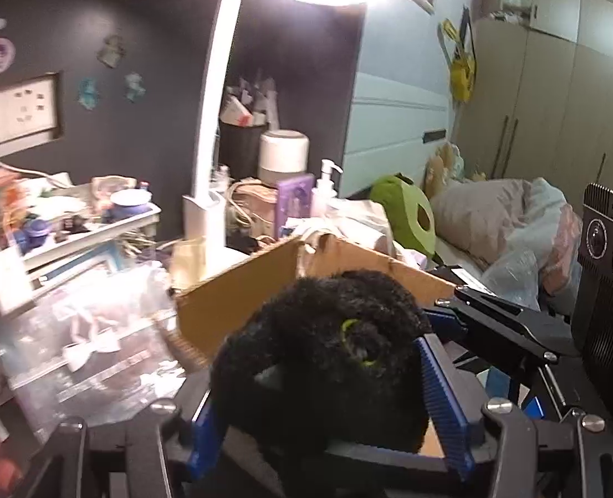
Please report the distance between the lens and point (567, 350). I need it in cm. Digits only. Answer: 12.2
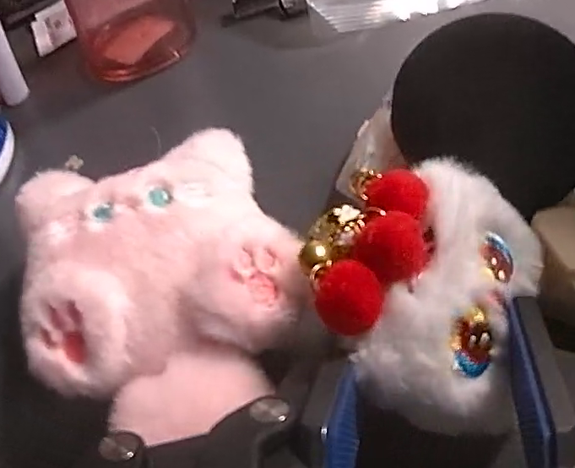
Please report the distance between the lens and point (99, 24). I need it in cm. Digits only. Answer: 19.4
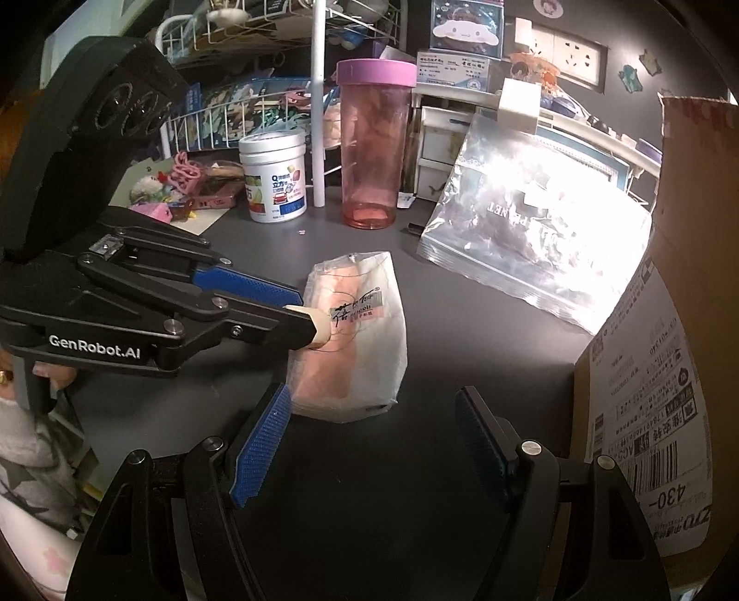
Please report the distance between the lens and point (316, 142). I need it in cm. Digits only. Answer: 25.9
